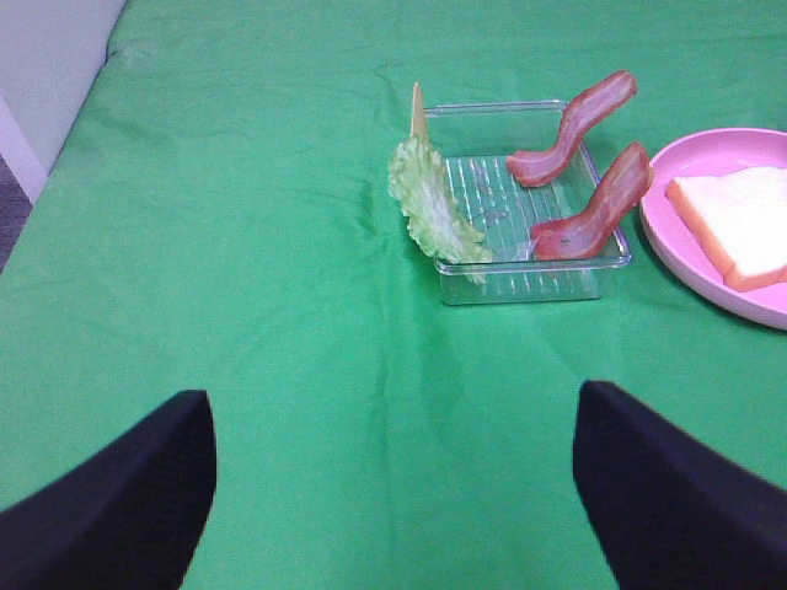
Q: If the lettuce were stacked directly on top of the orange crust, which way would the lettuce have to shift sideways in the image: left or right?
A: Right
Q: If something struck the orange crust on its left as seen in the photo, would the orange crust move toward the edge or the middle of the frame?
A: The edge
